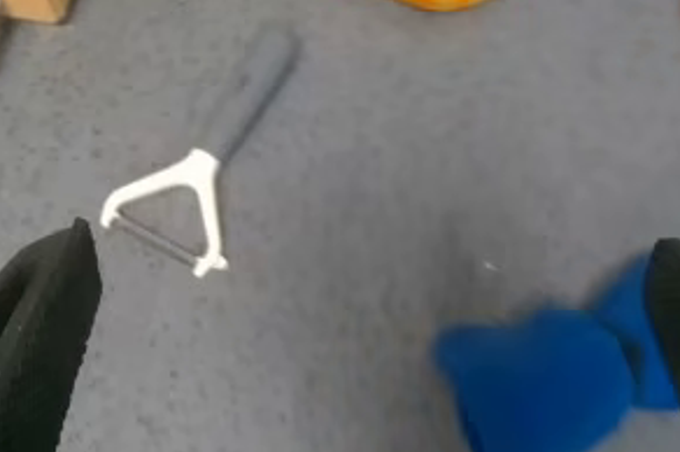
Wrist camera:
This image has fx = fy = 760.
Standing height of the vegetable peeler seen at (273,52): 2 cm
